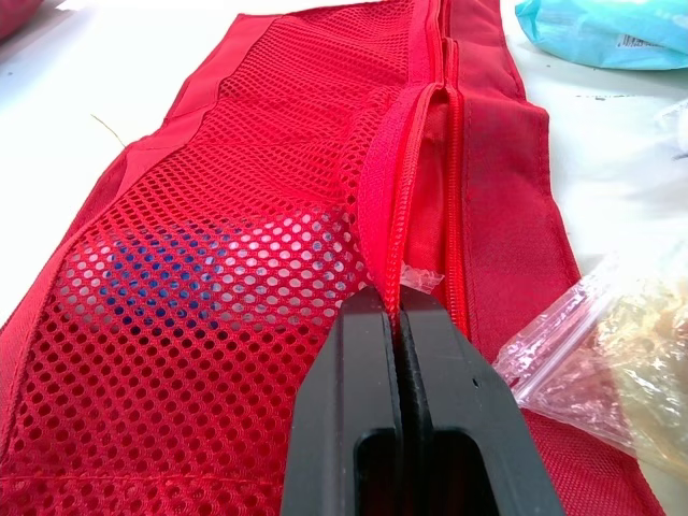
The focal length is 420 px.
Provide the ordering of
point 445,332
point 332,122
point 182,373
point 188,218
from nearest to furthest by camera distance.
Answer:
point 445,332, point 182,373, point 188,218, point 332,122

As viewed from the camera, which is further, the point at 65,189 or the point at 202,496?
the point at 65,189

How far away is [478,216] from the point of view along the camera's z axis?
14.3cm

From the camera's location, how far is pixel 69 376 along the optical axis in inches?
4.26

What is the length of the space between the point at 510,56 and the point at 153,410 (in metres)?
0.23

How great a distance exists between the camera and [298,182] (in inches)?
5.83

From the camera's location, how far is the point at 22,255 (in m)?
0.18

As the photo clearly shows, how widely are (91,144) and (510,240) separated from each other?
0.23 m

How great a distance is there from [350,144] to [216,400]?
98 millimetres

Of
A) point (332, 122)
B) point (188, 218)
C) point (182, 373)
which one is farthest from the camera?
point (332, 122)

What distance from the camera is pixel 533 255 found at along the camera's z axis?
5.31 inches

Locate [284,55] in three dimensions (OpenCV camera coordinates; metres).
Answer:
(-0.033, -0.110, 0.226)

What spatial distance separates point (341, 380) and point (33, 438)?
0.09 meters

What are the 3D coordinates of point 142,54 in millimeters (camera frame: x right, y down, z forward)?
(-157, -158, 321)

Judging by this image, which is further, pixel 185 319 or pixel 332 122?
pixel 332 122

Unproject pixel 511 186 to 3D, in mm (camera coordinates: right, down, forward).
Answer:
(60, -26, 153)

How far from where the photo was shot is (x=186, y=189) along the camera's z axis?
0.498 feet

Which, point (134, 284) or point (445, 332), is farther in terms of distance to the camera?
point (134, 284)

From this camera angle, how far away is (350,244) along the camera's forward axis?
122mm

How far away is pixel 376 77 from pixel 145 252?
137mm

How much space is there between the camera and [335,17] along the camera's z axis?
25.2cm

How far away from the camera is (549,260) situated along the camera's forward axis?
0.13m

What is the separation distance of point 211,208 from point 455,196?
82 millimetres
